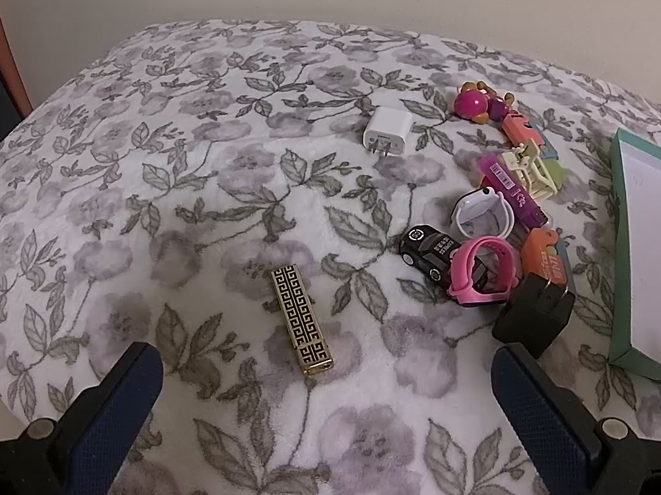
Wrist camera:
Question: Direction in the image for moving the white plug to the pink watch? Answer up or down. Return JSON.
Answer: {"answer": "down"}

Question: Is the white plug broader than 0.019 m? Return JSON.
Answer: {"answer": true}

Question: The pink watch stays put; to reach it, must the white plug move farther from the camera or closer to it? Return JSON.
Answer: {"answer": "closer"}

